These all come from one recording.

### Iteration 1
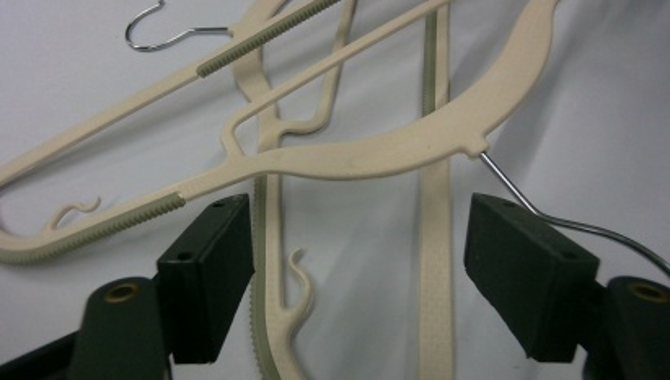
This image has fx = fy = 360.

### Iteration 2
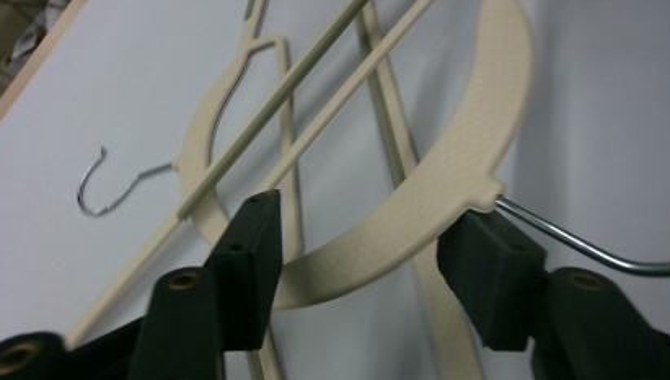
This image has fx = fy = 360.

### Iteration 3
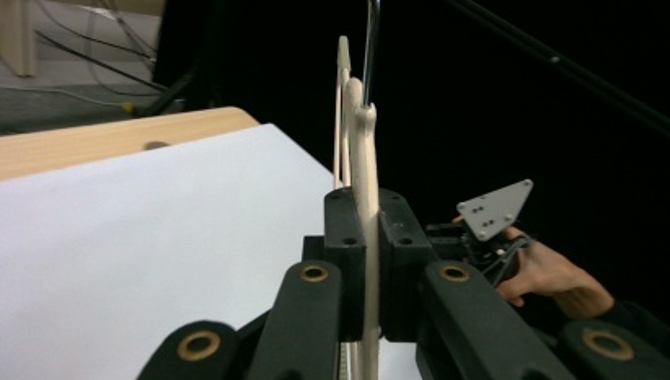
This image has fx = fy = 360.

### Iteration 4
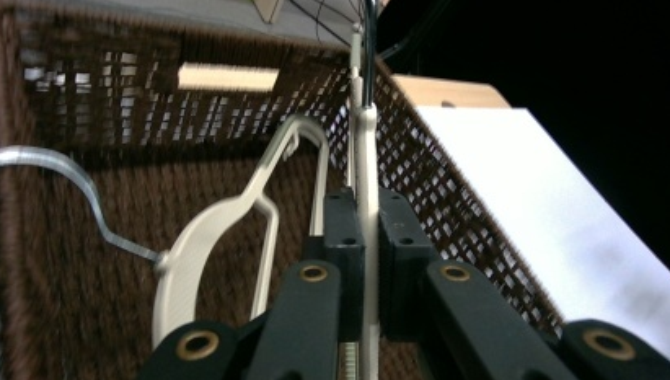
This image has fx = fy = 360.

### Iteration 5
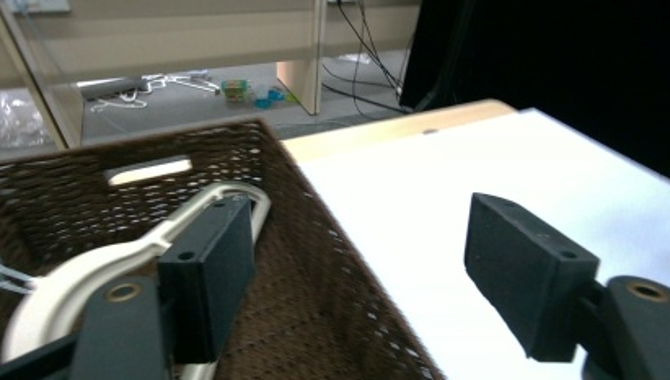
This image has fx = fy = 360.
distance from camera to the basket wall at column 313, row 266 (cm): 34
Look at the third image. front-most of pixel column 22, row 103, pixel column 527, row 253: pixel column 527, row 253
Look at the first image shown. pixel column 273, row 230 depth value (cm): 15
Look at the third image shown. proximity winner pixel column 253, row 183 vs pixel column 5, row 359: pixel column 5, row 359
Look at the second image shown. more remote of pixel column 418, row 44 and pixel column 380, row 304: pixel column 418, row 44
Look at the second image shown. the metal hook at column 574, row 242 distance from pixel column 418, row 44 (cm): 12
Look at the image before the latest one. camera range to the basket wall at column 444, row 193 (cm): 28
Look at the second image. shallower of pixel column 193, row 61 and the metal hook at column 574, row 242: metal hook at column 574, row 242
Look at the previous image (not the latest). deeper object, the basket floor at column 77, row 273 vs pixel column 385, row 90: pixel column 385, row 90
